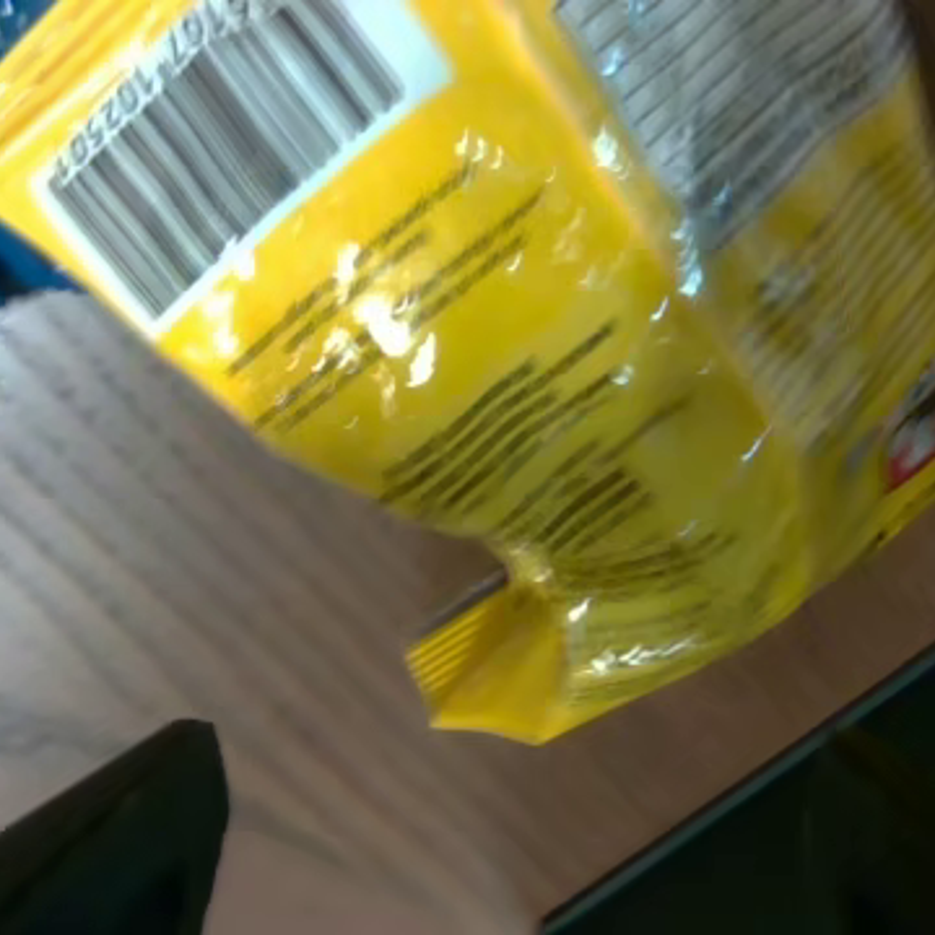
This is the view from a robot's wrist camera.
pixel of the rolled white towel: Not in the image
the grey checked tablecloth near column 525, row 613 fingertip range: Grey checked tablecloth not found
